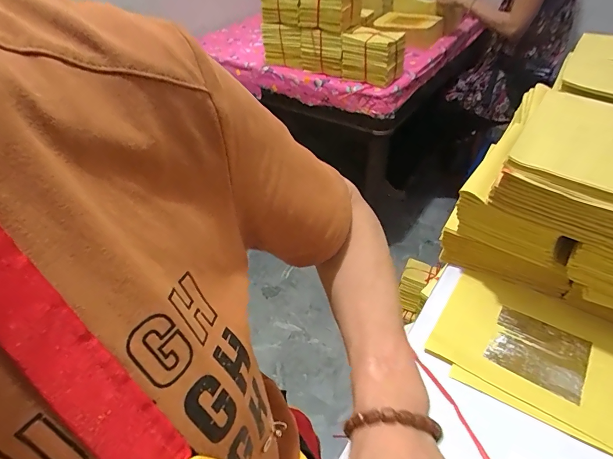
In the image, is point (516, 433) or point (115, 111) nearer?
point (115, 111)

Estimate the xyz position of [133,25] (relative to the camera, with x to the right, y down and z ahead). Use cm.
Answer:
(-8.0, -9.4, 17.5)

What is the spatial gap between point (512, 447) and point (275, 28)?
1377mm

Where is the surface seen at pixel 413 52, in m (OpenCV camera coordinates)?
(0.415, -0.687, 1.469)

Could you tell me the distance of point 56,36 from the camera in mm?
153

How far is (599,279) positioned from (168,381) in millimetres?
480

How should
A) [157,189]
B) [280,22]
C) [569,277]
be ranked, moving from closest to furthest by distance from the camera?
[157,189] < [569,277] < [280,22]

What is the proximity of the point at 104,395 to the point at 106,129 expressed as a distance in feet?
0.35

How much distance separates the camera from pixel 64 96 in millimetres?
148

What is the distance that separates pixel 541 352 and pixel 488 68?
1.28 m

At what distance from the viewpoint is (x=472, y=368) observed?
44.9 cm

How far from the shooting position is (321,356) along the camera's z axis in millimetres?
1428

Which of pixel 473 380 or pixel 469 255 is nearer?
pixel 473 380

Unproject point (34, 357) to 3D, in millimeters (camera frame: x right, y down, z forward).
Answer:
(-91, 43, 127)

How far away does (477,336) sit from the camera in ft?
1.57

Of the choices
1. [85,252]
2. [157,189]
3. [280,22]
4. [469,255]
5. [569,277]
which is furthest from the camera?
[280,22]

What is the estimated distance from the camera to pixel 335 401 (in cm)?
129.6

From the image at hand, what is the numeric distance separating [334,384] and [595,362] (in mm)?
1004

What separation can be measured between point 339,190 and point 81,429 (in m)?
0.24

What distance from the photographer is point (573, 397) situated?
419 millimetres

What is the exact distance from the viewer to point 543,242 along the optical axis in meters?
0.45

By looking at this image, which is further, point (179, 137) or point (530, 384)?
point (530, 384)

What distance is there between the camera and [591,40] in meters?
0.58
